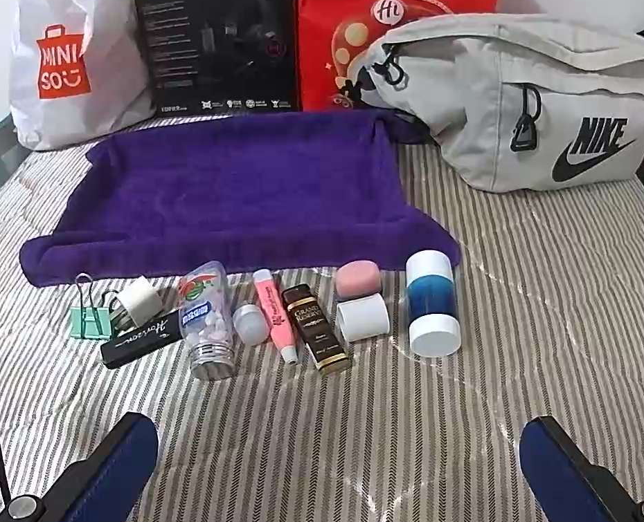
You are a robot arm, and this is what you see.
<question>Verify: the point at x=591, y=79 has smaller depth from the camera than the point at x=145, y=328. Answer yes or no.</question>
<answer>No</answer>
<question>Could you tell me how far apart the point at x=387, y=488 and the point at x=527, y=348 really are (cm)?</question>
<answer>Roughly 15.2 cm.</answer>
<question>How much distance separates the camera from the point at x=426, y=224 (cm)?</question>
<answer>I'd say 34.4 cm.</answer>
<question>Quick one: the point at x=527, y=348 nearer the lens than the point at x=464, y=495? Answer yes or no.</question>
<answer>No</answer>
